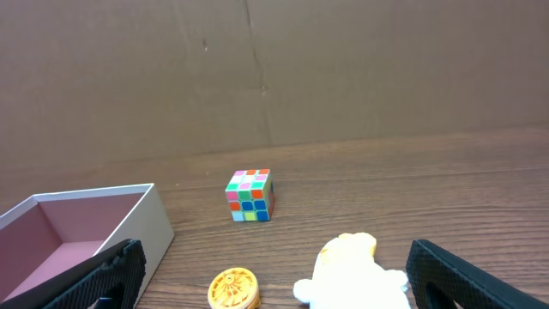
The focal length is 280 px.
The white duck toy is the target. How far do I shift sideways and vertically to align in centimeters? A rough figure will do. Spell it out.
Six centimetres right; eleven centimetres down.

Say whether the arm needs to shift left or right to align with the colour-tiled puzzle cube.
Left.

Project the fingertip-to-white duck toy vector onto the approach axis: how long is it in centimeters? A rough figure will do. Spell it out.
Eight centimetres.

